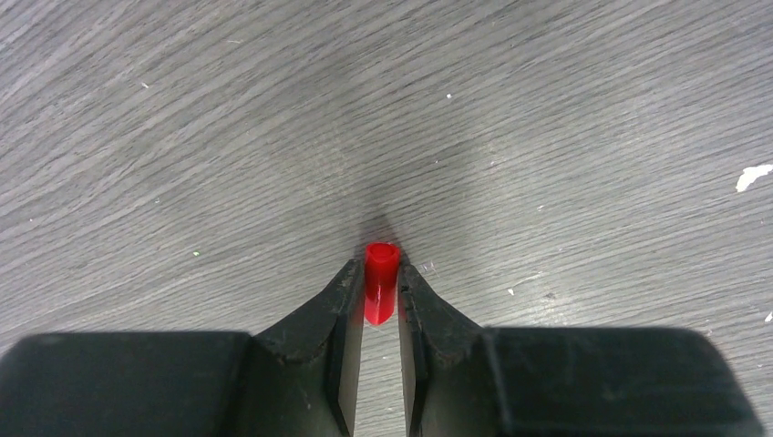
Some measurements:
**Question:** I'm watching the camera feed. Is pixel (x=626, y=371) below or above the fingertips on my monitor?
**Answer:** below

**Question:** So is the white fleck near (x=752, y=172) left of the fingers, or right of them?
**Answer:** right

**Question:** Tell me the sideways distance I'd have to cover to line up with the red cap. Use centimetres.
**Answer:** 0.1 to the right

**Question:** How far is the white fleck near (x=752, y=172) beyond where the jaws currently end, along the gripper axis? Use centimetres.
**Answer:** 0.6

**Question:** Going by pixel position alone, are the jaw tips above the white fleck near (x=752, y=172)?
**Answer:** no

